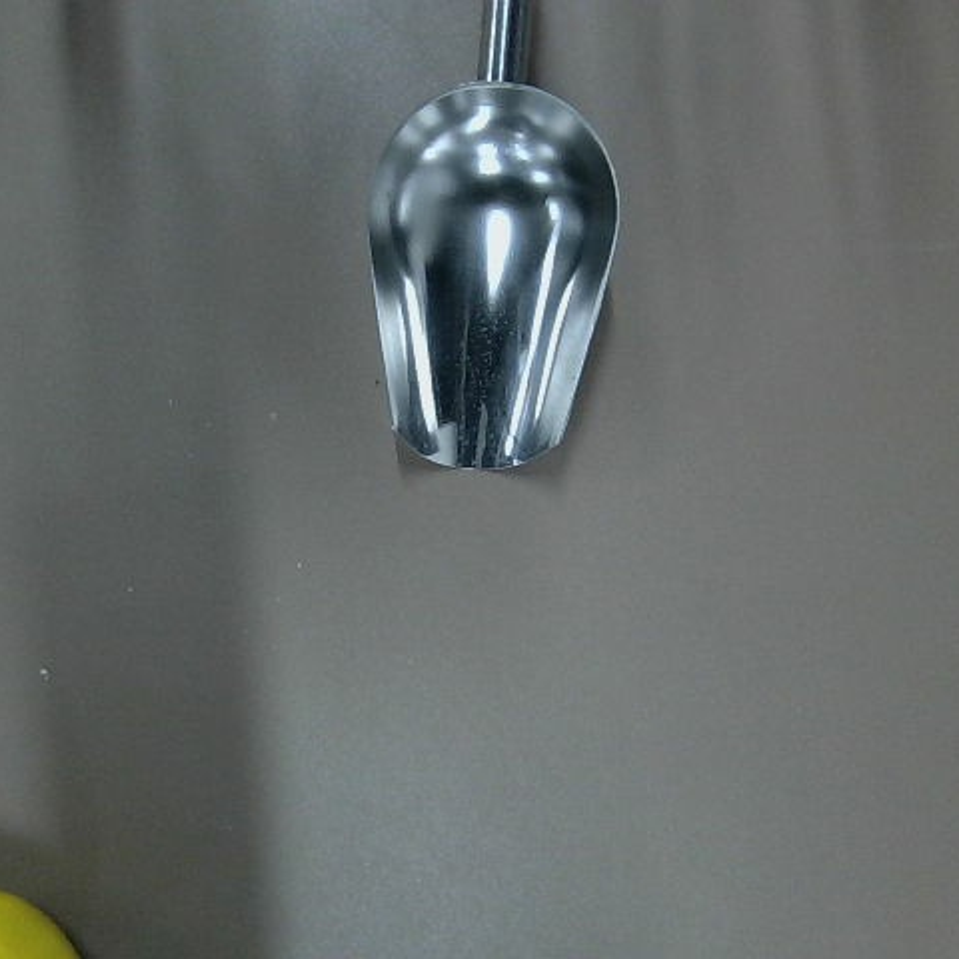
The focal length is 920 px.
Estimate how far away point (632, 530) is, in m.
0.39
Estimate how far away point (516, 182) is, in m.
0.36
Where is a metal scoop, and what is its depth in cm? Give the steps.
Position in the image: (494, 190)
Edges: (370, 233), (616, 233)
Size in the image = 616 - 370 = 246 px
Actual size ≈ 9.6 cm
Depth = focal length · actual size / size in the image = 920 · 9.6 / 246 = 35.9 cm
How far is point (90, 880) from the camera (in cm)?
38.1
